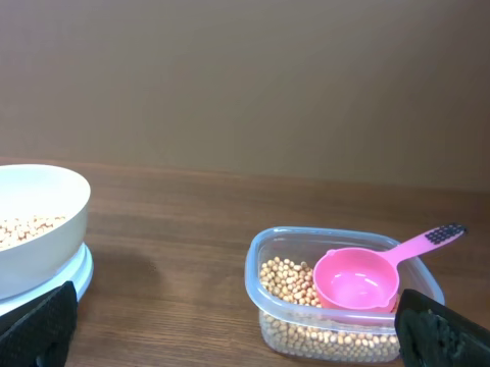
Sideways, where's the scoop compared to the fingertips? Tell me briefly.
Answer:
For the scoop: 0.116 metres right.
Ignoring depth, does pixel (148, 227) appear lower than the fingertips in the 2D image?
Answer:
No.
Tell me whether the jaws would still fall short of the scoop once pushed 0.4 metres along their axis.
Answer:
no
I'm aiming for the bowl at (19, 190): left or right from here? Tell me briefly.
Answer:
For the bowl at (19, 190), it's left.
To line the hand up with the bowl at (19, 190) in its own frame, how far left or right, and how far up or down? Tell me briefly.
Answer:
Shift 0.248 metres left and 0.090 metres down.
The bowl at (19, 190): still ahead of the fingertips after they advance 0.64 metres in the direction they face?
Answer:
no
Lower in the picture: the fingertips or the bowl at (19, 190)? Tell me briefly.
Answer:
The fingertips are lower in the picture.
